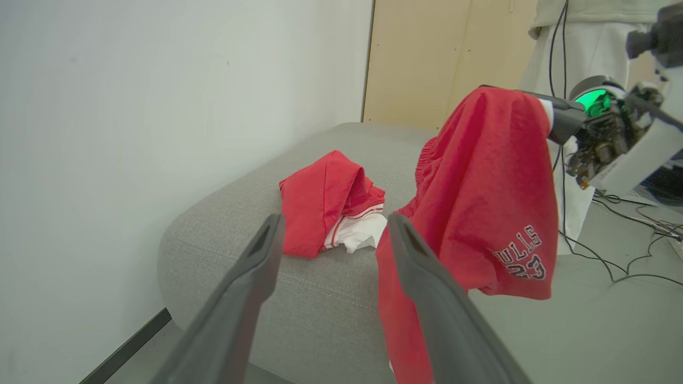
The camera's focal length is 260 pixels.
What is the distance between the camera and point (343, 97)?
139 centimetres.

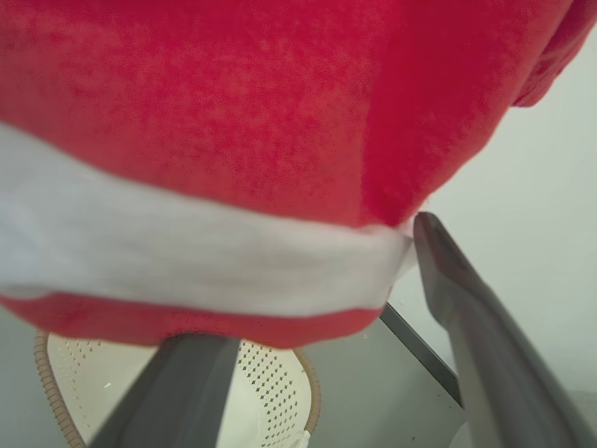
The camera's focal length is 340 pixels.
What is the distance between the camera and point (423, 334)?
58 centimetres.

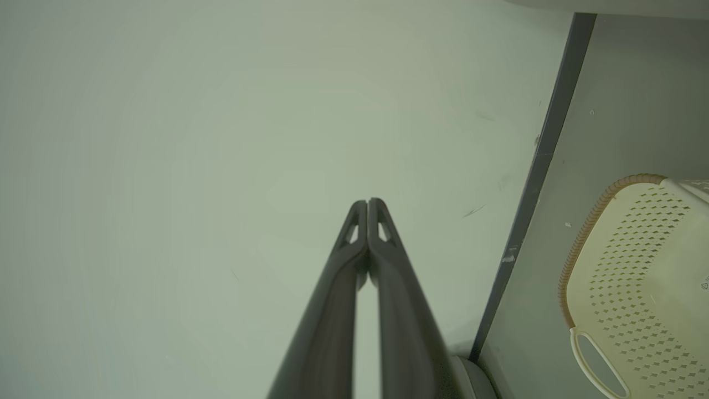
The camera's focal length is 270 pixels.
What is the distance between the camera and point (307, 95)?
48 centimetres.

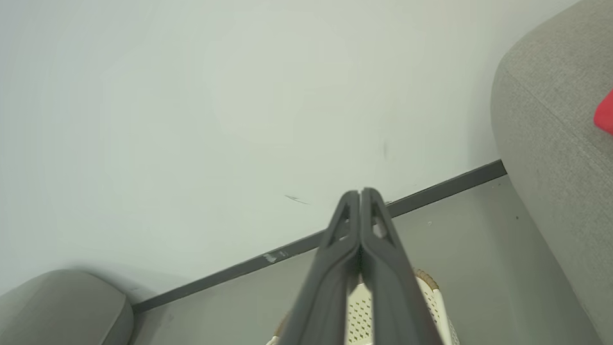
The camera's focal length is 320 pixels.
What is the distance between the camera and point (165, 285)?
113 centimetres.

